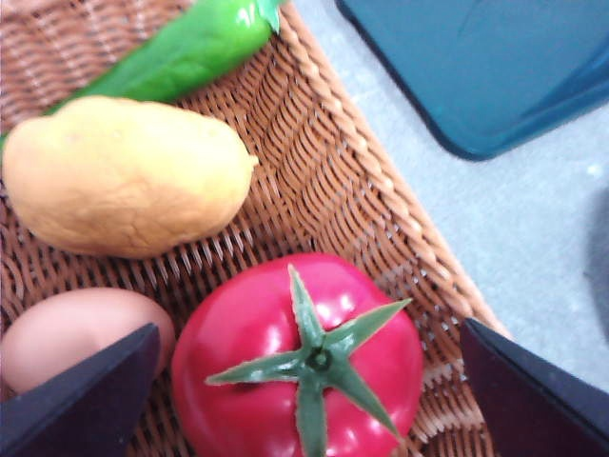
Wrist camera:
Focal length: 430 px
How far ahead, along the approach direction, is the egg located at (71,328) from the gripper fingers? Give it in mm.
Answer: 27 mm
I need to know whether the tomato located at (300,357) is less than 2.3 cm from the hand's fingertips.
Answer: yes
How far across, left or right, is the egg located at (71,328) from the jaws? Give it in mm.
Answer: left: 86 mm
